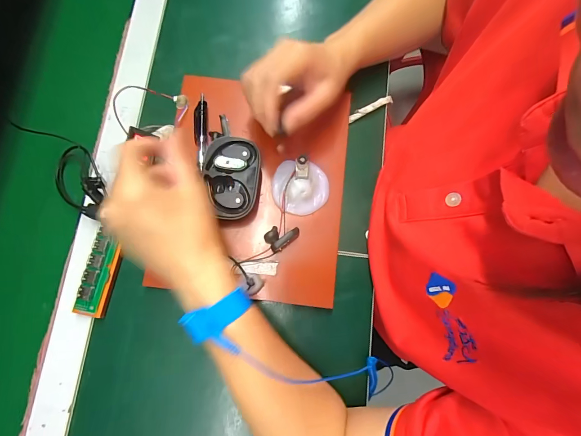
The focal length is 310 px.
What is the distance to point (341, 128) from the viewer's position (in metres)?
0.381

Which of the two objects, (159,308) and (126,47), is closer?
(159,308)

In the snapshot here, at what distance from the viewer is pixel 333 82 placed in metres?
0.314

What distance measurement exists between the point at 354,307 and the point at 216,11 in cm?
41.0

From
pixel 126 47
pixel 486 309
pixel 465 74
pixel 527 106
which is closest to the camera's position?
pixel 486 309

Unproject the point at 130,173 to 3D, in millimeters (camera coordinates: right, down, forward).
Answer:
(-118, -32, 226)

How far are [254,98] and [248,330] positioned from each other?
0.203 meters

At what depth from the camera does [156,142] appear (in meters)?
0.260

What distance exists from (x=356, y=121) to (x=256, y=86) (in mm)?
152

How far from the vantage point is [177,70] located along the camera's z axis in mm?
388

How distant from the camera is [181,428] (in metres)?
0.295

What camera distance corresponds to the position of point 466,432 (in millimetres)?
181

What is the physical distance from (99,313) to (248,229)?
7.05 inches

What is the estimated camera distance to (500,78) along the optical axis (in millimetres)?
238

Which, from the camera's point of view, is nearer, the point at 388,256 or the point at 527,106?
the point at 527,106

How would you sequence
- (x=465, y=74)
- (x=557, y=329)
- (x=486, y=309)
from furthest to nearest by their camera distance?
(x=465, y=74), (x=486, y=309), (x=557, y=329)

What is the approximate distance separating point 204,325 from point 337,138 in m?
0.266

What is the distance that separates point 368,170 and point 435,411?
256 millimetres

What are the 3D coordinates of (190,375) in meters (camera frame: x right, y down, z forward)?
(-0.107, 0.170, 0.316)

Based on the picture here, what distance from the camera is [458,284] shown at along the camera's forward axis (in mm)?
222

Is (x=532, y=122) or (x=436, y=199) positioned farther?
(x=436, y=199)

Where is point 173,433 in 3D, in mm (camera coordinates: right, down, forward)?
(-118, 218, 293)

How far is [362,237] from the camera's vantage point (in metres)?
0.353
